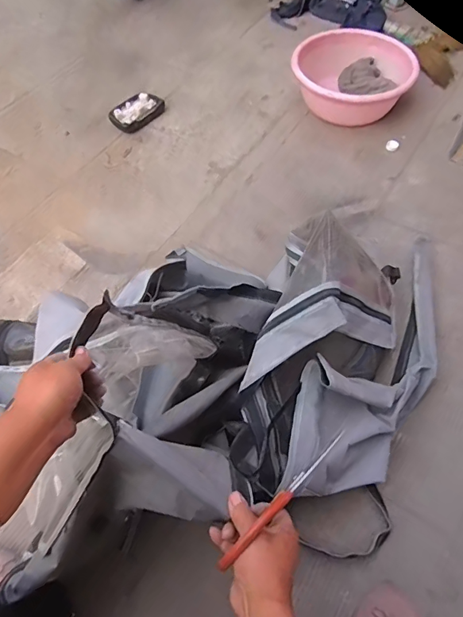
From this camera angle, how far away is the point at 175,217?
1101 mm

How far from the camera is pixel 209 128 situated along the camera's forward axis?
1.31 meters

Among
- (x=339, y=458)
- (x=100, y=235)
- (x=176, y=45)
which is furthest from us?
(x=176, y=45)

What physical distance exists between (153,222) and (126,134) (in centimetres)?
37.9

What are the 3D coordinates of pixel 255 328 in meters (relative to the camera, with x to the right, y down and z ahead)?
(0.037, 0.031, 0.676)

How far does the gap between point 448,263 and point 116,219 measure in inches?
31.76

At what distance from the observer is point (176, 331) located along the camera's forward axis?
0.59 meters

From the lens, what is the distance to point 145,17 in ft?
5.64

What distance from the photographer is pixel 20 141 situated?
4.317ft

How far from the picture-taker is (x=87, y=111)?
4.676 feet

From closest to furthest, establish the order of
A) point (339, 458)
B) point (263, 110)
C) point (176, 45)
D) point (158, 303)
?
point (158, 303) → point (339, 458) → point (263, 110) → point (176, 45)

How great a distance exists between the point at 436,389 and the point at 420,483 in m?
0.18

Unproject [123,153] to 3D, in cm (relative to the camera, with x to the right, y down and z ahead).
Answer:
(-31.1, -44.4, 125.2)

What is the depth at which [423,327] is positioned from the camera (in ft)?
2.91

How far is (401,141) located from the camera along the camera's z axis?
1.24m

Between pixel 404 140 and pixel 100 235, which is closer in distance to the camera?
pixel 100 235

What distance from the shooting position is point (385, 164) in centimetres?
119.4

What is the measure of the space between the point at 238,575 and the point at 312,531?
34.5 cm

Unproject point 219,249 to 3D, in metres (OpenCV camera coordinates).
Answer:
(-0.028, -0.143, 1.047)

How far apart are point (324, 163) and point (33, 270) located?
0.80m

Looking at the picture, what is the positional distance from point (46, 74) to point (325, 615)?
1819mm

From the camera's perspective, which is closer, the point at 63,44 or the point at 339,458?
the point at 339,458

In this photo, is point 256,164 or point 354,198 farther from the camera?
point 256,164
